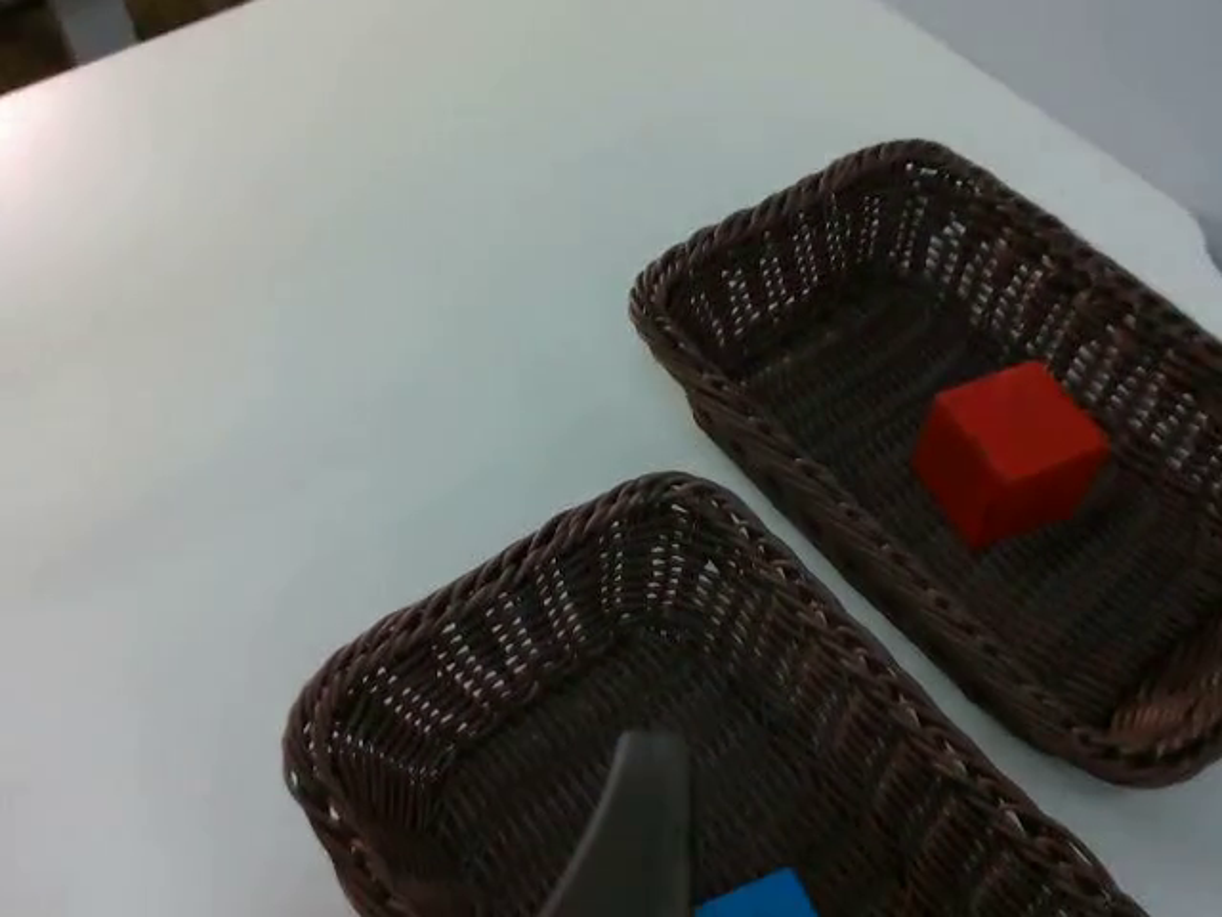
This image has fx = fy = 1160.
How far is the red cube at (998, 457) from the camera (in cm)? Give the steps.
Real size ≈ 7.1 cm
Opposite edges: (924, 484), (1095, 422)
Size in pixels = sqrt((1095 - 924)^2 + (484 - 422)^2) = 182 px
Depth = focal length * real size / size in pixels = 1160 * 7.1 / 182 = 45.3 cm
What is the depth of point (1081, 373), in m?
0.528
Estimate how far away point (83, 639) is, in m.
0.485
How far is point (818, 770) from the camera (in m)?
0.437
